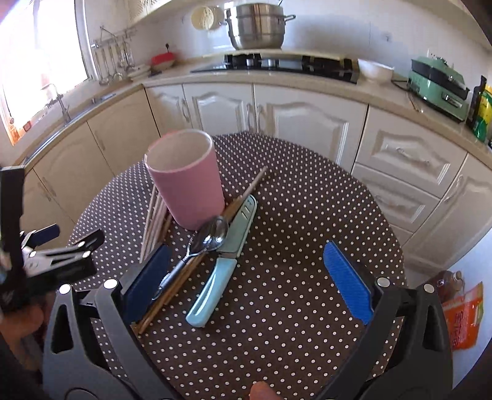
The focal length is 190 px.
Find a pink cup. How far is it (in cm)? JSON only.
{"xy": [187, 182], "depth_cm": 19.6}
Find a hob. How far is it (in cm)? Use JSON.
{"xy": [276, 64], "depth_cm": 62.7}
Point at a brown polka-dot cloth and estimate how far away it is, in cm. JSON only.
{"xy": [301, 222], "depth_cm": 24.8}
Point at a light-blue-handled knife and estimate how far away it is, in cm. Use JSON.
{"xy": [215, 282], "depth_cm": 19.1}
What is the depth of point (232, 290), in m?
0.193
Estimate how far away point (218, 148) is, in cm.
39.5
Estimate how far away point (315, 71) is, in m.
0.575
